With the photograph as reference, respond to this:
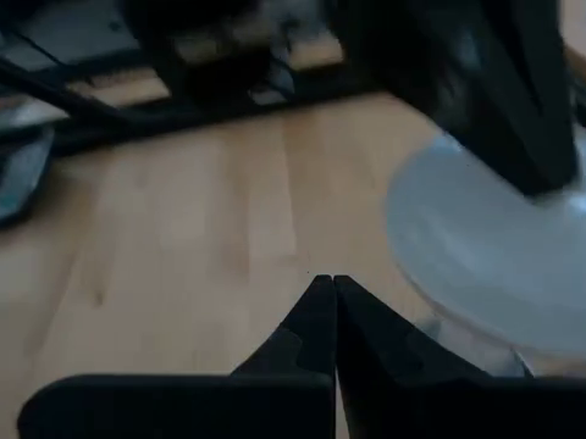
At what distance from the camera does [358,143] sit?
1.404 feet

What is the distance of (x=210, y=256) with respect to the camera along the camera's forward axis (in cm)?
35.4

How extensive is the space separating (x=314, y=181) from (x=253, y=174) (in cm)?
6.7

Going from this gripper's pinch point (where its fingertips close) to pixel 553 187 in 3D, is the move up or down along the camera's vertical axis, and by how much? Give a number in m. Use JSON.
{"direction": "up", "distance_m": 0.028}

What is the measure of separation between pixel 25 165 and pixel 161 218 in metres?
0.202

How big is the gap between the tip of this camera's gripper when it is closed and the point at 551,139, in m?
0.074

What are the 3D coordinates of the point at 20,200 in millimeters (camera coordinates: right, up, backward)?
(-287, 20, -415)

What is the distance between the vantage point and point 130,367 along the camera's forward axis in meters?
0.292

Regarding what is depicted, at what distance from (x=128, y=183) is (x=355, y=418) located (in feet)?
1.394

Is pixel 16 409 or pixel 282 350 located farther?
pixel 16 409

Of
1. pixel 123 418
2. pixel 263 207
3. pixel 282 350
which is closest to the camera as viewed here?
pixel 123 418

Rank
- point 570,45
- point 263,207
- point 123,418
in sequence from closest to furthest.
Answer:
point 123,418, point 263,207, point 570,45

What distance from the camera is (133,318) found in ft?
1.053

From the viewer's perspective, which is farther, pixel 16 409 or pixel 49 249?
pixel 49 249

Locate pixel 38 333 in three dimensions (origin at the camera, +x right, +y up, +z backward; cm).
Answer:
(-21.1, -9.5, -32.7)

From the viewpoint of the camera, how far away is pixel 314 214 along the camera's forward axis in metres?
0.368

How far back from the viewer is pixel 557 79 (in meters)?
0.111

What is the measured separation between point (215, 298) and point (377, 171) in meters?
0.197

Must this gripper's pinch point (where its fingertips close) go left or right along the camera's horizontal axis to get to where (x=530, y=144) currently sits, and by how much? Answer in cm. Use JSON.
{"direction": "right", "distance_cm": 5.5}

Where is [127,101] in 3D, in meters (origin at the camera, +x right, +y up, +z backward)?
(-0.239, 0.170, -0.573)

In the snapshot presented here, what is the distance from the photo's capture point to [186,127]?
50.0 cm

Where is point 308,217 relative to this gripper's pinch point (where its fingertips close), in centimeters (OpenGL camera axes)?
(0.3, 2.1, -25.6)

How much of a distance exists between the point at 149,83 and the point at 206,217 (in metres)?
0.323

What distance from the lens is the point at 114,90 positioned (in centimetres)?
61.0

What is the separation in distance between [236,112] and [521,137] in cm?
42.7

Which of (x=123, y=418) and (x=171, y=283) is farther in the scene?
(x=171, y=283)

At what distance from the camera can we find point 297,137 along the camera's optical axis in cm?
45.4
